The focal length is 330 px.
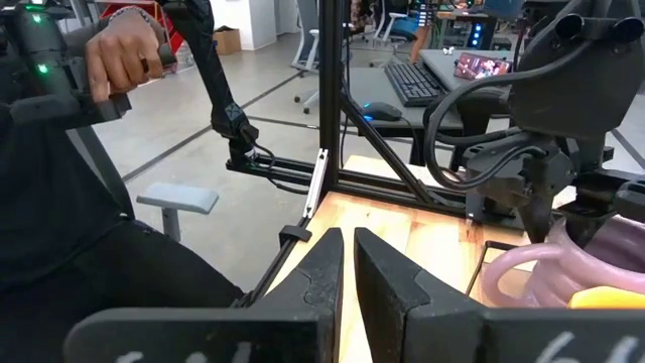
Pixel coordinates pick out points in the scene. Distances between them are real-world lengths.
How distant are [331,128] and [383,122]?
12.26 inches

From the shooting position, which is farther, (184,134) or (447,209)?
(184,134)

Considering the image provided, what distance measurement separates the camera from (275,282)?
545 millimetres

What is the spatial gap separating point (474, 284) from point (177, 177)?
227.8cm

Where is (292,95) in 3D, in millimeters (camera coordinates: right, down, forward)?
(-329, -1036, 3836)

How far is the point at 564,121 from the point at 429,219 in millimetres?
492

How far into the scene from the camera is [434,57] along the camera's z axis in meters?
1.254

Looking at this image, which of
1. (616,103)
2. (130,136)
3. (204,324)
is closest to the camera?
(204,324)

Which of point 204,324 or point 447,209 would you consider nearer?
point 204,324

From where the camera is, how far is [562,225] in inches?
11.06

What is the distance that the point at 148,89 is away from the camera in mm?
4069

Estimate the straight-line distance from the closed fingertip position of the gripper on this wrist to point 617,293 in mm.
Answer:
240

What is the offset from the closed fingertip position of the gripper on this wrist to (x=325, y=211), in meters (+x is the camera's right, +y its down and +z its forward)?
(-0.002, 0.039, 0.592)

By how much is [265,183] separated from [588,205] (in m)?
2.150

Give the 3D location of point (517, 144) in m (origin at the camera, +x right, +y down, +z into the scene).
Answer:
(0.150, -0.030, 0.249)

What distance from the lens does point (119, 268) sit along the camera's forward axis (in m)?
0.763

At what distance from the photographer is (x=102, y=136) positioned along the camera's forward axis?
294.7 cm

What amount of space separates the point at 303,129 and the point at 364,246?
9.883 ft

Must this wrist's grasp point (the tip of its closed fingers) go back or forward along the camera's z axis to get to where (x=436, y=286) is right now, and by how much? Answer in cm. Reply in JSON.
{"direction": "back", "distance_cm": 4.3}

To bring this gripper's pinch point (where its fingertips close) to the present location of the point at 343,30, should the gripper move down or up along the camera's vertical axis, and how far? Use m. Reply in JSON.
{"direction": "up", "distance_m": 0.290}

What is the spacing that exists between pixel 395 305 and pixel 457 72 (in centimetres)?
114.4

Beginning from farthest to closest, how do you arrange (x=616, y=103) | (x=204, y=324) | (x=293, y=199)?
1. (x=293, y=199)
2. (x=616, y=103)
3. (x=204, y=324)

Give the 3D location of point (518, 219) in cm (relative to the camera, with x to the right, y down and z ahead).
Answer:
(38.9, 6.9, 64.3)

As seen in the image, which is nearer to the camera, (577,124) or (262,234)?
(577,124)

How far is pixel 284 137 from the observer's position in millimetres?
2916

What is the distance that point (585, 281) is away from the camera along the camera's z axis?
25.3 centimetres

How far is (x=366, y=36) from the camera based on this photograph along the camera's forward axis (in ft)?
16.022
